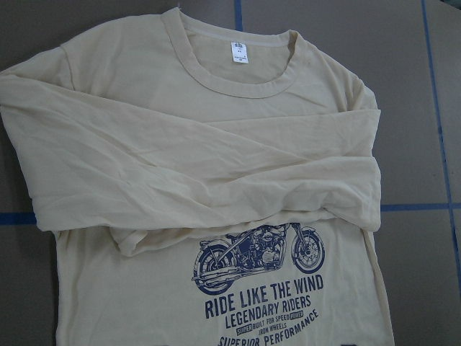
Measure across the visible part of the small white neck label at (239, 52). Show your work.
Actual span ~ 2.5 cm
Opposite edges: (238, 42), (241, 62)
Apparent span = sqrt((241 - 238)**2 + (62 - 42)**2) = 20 px
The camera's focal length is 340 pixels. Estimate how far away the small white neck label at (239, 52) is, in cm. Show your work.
Distance from the camera = focal length * actual span / apparent span = 340 * 2.5 / 20 = 42.5 cm
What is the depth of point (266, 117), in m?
0.410
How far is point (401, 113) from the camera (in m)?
0.541
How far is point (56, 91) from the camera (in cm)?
30.1
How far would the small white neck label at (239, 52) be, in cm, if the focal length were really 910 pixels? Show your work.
Distance from the camera = focal length * actual span / apparent span = 910 * 2.5 / 20 = 113.8 cm
